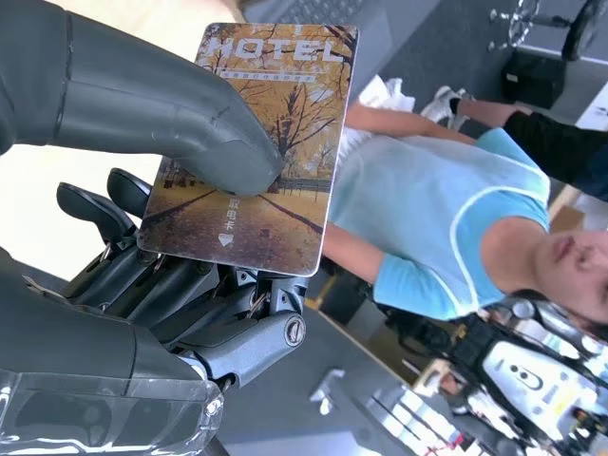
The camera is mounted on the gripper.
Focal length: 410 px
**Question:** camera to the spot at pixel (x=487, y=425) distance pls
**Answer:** 191cm

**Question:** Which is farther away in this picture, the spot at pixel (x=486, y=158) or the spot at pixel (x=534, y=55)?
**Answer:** the spot at pixel (x=534, y=55)

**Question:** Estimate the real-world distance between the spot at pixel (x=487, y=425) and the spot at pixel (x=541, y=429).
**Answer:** 24cm

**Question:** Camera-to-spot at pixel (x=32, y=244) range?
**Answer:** 40cm

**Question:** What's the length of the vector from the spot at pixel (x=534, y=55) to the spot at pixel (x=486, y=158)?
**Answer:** 238cm

